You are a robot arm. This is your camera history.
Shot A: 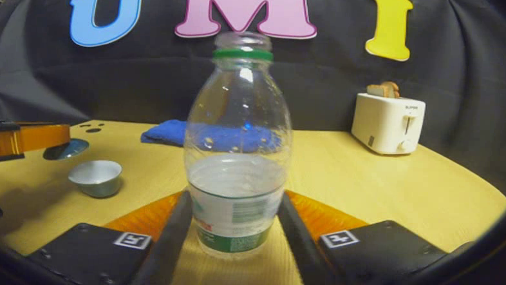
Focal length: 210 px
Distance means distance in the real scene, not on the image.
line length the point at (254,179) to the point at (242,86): 5.5 cm.
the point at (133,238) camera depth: 7.1 cm.
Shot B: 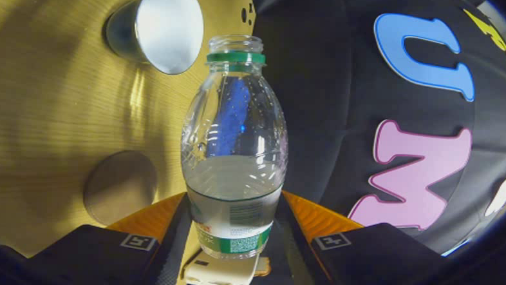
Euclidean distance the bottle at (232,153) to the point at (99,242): 8.0 cm.
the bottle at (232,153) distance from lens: 10.3 cm.
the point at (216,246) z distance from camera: 12.7 cm.
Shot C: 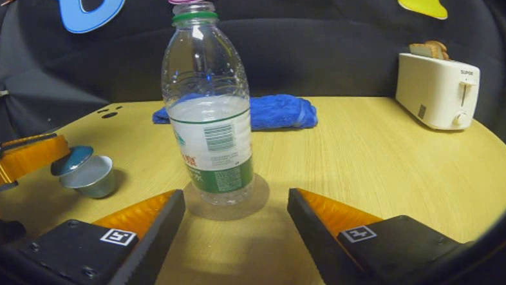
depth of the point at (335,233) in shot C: 9.0 cm.
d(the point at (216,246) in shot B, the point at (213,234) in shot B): 1.5 cm.
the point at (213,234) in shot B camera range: 12.2 cm.
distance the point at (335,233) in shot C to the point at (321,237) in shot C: 0.8 cm.
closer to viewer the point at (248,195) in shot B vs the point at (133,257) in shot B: The point at (133,257) in shot B.
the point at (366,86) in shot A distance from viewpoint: 64.6 cm.
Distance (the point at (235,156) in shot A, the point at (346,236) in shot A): 7.1 cm.
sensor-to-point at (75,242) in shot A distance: 5.5 cm.
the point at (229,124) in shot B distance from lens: 10.2 cm.
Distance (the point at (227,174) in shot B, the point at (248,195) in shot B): 1.7 cm.
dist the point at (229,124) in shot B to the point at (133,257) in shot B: 8.1 cm.
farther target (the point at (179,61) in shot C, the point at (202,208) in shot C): The point at (202,208) in shot C.
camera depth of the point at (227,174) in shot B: 10.5 cm.
